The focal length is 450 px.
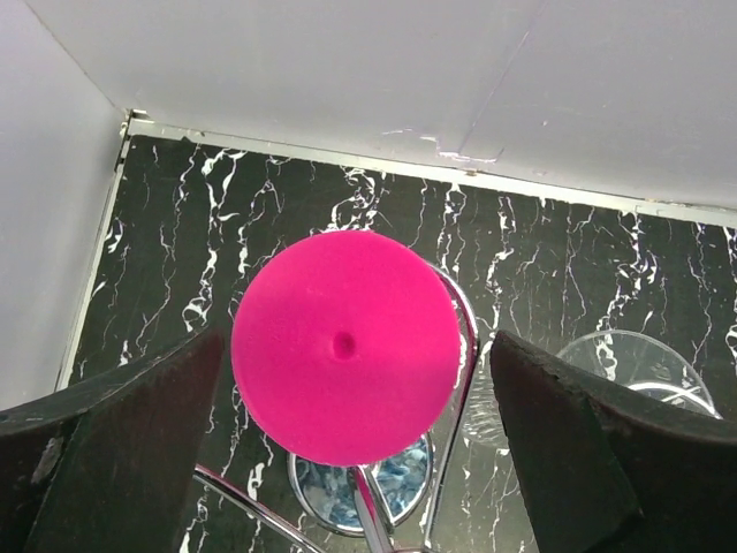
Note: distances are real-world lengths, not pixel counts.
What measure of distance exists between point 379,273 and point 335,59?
1.034 ft

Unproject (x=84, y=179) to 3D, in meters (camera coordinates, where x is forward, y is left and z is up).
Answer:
(0.482, 0.297, 0.108)

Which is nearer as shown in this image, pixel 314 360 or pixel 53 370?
pixel 314 360

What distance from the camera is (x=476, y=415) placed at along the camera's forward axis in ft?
1.56

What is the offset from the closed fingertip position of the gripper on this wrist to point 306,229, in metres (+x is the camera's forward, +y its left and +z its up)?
(0.354, 0.057, 0.074)

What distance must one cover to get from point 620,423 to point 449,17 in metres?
0.35

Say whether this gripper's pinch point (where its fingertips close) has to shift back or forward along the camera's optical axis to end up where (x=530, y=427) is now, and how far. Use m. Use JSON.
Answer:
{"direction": "back", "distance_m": 0.035}

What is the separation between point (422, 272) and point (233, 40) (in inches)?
13.48

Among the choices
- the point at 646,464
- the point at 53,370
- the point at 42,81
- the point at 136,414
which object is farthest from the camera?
the point at 53,370

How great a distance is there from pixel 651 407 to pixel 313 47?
386 mm

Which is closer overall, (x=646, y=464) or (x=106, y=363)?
(x=646, y=464)

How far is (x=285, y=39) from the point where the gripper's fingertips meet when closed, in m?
0.33

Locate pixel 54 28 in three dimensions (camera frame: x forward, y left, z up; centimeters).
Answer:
(39.8, 27.3, 22.4)

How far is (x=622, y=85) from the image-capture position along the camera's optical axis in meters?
0.38

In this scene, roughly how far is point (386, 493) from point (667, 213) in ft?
1.50

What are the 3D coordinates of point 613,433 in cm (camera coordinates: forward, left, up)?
(7.7, -4.4, -2.7)

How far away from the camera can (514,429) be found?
12.6cm

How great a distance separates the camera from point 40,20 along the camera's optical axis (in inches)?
15.32

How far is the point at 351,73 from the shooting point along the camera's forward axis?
16.14 inches

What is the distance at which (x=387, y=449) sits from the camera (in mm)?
136

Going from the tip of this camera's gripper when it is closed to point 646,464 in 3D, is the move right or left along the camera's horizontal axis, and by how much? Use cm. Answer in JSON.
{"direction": "right", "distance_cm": 4.5}

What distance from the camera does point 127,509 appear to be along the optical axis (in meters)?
0.09

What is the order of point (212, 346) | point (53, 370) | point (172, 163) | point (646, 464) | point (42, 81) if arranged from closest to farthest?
point (646, 464) → point (212, 346) → point (42, 81) → point (53, 370) → point (172, 163)

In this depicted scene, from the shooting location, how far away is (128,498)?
0.09m

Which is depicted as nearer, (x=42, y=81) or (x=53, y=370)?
(x=42, y=81)

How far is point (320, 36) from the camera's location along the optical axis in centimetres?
37.2

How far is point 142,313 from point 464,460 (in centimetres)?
37.0
